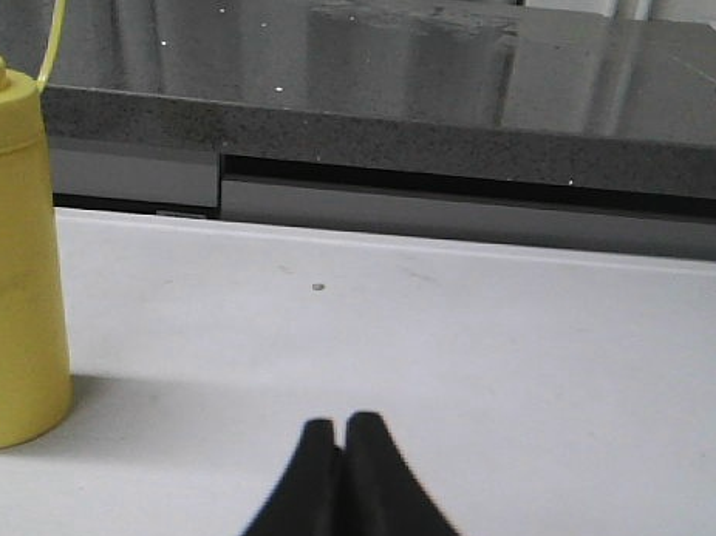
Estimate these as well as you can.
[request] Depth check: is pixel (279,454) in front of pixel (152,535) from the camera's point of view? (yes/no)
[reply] no
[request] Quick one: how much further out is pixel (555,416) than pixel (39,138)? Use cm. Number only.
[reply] 10.5
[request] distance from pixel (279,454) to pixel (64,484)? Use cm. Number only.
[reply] 9.7
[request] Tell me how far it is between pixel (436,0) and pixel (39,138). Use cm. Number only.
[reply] 85.3
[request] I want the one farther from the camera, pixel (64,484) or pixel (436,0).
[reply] pixel (436,0)
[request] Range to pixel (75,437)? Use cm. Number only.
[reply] 36.0
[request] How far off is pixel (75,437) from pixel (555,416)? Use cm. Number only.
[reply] 24.6
